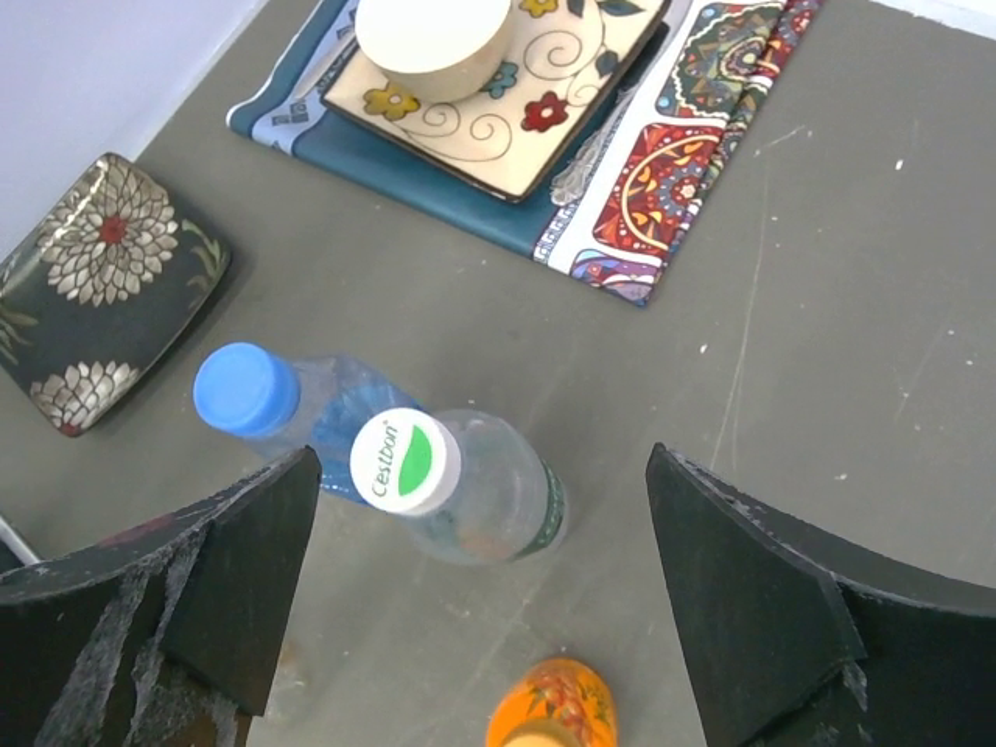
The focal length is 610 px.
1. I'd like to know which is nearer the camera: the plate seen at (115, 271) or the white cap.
The white cap.
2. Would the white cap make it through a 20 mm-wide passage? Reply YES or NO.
NO.
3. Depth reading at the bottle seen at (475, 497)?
217 mm.
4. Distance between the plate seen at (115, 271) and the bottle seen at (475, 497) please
454 mm.
